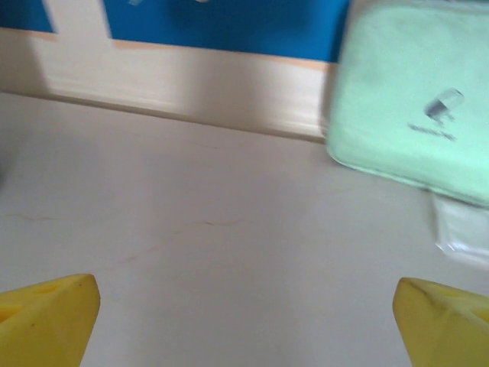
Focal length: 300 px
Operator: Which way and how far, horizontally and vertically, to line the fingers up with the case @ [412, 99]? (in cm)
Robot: right 20 cm and up 0 cm
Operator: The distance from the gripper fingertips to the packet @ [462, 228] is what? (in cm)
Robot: ~38 cm
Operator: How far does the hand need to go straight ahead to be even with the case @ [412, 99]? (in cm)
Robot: ~30 cm
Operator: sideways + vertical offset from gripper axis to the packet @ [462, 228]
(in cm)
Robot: right 27 cm and down 14 cm
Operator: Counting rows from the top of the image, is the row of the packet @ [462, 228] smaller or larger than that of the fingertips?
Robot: smaller
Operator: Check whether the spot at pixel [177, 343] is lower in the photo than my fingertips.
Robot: yes
